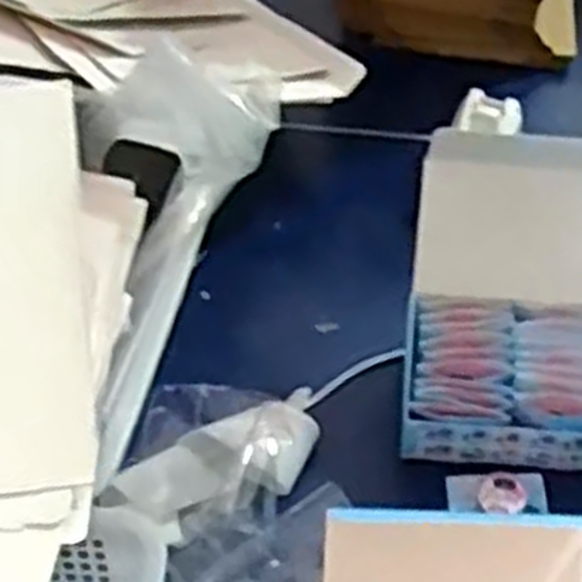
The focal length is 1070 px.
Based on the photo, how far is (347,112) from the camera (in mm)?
1080

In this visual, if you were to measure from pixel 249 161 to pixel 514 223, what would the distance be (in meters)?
0.187

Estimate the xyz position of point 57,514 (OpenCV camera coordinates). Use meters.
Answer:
(-0.127, 0.122, 0.589)

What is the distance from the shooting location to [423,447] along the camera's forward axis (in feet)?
2.422

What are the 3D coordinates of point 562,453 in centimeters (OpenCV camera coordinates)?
(18.8, 11.1, 72.1)

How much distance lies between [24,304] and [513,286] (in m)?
0.329

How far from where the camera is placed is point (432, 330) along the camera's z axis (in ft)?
2.455

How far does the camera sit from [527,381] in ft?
2.344

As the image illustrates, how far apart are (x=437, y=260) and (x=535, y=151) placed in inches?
3.94

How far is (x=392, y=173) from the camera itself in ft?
3.075

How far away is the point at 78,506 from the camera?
596 millimetres

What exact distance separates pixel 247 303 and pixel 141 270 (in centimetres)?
16.9

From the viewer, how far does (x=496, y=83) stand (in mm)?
1069

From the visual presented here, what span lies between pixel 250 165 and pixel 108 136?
0.324ft

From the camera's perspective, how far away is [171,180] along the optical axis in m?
0.756

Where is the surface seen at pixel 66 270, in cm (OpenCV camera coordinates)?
(-13.7, -1.1, 68.3)

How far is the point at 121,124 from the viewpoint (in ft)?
2.494
